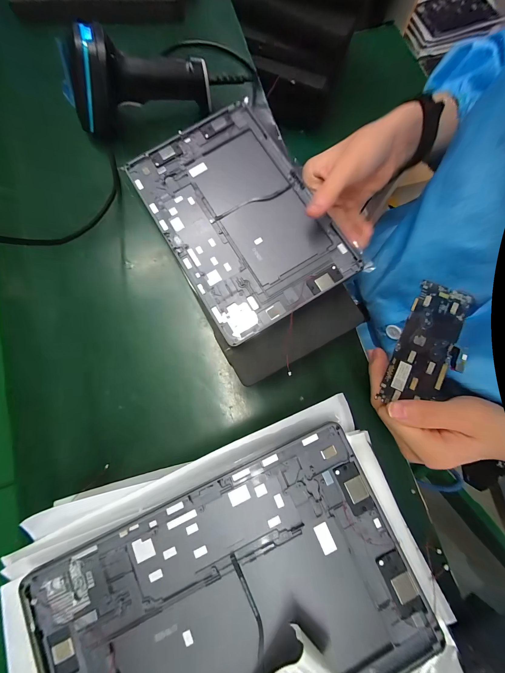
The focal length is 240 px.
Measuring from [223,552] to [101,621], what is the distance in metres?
0.09

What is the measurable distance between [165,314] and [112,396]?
4.22 inches

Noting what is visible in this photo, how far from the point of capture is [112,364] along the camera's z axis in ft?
0.89

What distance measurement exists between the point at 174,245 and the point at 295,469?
0.26 meters

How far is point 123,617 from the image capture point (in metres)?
0.17

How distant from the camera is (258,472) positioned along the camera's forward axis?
0.19 meters

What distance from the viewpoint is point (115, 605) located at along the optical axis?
0.17m

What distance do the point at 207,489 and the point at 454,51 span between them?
1.653 ft

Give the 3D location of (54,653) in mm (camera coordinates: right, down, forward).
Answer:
(-135, 216, 165)

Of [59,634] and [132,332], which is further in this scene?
[132,332]

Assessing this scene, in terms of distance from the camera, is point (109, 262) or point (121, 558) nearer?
point (121, 558)

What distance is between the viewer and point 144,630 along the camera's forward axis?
168 mm

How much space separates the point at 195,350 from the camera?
27.8 centimetres

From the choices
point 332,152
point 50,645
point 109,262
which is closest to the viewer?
point 50,645

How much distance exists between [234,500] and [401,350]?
0.625ft

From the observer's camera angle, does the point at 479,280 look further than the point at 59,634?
Yes

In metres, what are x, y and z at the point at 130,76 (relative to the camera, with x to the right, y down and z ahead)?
(-0.143, -0.306, 0.285)

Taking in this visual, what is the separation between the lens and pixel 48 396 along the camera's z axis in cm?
26.3

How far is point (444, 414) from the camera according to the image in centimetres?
19.2

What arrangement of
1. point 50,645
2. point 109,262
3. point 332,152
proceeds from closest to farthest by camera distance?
point 50,645
point 332,152
point 109,262

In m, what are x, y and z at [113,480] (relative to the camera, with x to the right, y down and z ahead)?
(-0.140, 0.145, 0.244)

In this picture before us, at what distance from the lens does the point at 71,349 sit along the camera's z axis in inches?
10.73

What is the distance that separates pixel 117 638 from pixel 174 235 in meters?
0.34
